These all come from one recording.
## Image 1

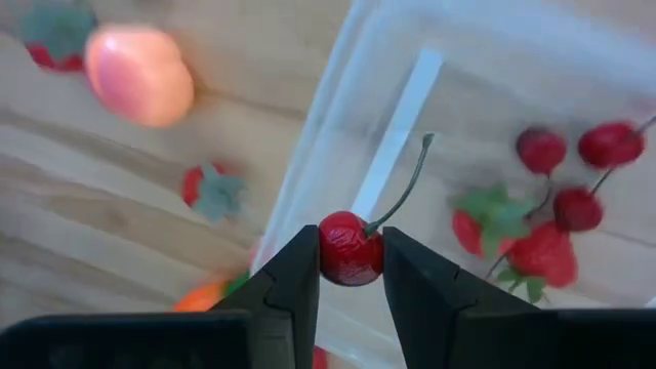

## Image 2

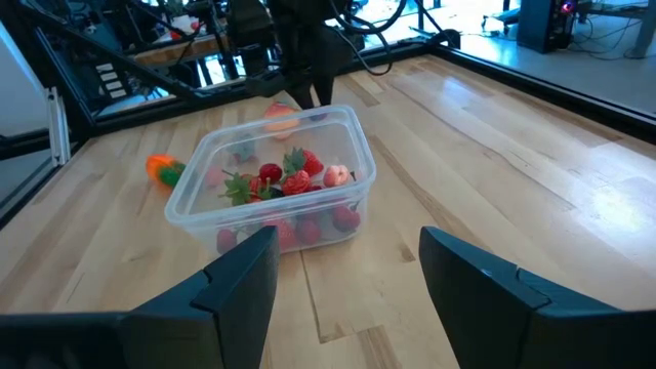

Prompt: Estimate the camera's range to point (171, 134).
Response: Approx. 60.2 cm

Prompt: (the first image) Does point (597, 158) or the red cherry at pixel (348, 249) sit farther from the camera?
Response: Point (597, 158)

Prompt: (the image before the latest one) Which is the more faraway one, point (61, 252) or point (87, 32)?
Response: Point (61, 252)

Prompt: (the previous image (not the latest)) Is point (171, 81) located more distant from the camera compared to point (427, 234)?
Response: Nope

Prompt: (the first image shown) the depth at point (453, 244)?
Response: Approx. 21.5 cm

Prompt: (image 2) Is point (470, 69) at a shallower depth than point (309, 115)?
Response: Nope

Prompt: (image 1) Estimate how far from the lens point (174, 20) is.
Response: Approx. 20.9 cm

